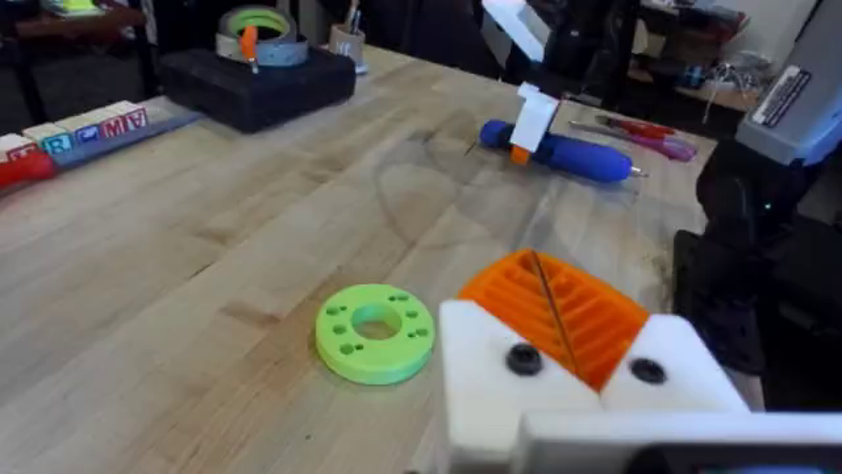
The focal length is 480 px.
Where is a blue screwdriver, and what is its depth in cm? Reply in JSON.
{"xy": [588, 159], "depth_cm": 62.8}
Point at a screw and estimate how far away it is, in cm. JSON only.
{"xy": [524, 357], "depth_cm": 11.3}
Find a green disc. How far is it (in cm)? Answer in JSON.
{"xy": [375, 329], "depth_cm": 37.4}
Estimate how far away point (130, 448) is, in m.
0.277
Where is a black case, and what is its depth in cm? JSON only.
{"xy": [250, 100], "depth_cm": 59.0}
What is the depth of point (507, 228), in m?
0.522
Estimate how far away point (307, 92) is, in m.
0.670
